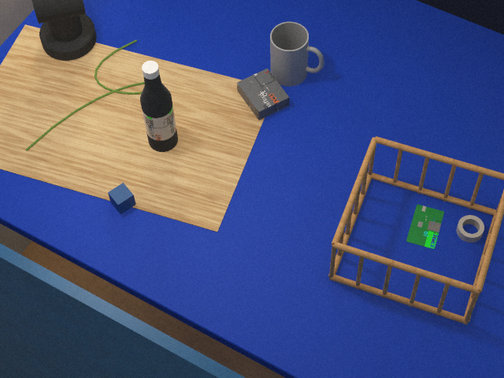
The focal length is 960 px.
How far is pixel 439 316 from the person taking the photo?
1.73 m

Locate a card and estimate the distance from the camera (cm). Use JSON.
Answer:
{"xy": [425, 226], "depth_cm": 182.4}

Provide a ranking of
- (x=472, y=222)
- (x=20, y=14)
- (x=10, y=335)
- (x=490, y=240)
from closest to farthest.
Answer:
(x=490, y=240) < (x=472, y=222) < (x=10, y=335) < (x=20, y=14)

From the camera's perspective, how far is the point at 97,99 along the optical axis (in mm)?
1999

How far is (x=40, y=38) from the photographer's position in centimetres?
205.3

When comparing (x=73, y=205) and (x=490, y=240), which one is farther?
(x=73, y=205)

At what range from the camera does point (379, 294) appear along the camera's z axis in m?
1.74

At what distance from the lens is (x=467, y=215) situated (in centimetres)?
181.3

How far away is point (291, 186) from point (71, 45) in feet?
1.88

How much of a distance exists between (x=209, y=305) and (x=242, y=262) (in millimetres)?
105

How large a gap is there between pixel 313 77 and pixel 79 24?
1.662 ft

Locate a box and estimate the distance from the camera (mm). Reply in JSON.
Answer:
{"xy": [263, 94], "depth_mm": 1962}

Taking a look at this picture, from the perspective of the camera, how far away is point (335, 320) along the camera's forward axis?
172.7cm

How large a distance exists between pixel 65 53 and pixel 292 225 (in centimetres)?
62.5

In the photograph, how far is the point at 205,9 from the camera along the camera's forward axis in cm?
213.1

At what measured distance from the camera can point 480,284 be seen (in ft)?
5.27

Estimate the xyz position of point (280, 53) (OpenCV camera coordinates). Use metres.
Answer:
(0.058, -0.272, 1.926)

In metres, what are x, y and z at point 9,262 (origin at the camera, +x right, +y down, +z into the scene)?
(-0.387, 0.117, 1.533)
